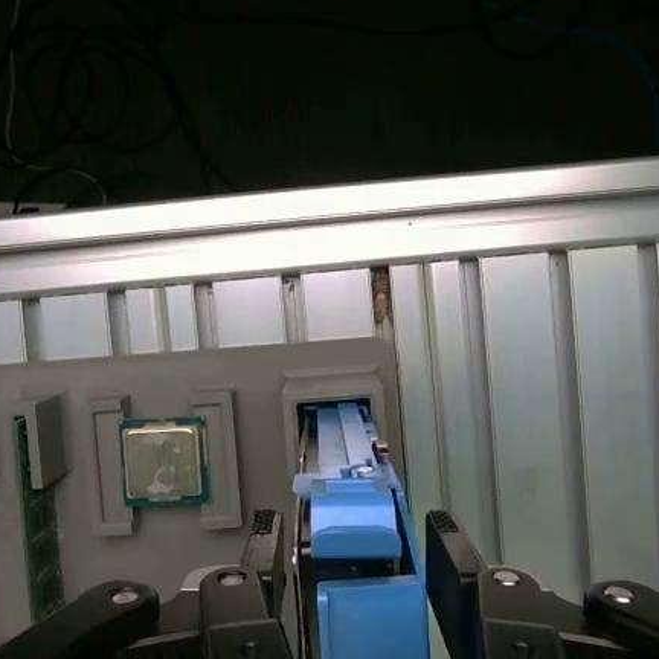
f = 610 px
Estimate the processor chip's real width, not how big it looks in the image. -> 1.4 inches
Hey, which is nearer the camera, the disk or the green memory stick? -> the disk
